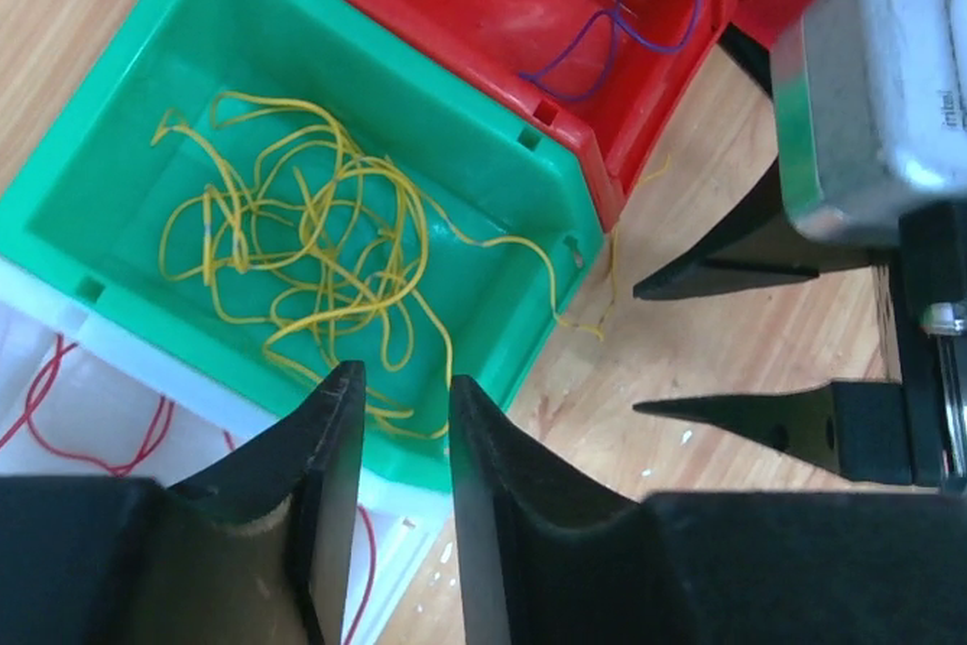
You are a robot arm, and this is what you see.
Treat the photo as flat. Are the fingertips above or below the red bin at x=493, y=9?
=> below
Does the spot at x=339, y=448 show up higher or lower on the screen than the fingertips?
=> lower
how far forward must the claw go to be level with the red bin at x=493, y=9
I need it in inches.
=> 7.9
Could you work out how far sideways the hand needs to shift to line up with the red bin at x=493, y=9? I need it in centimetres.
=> 3.5 to the right
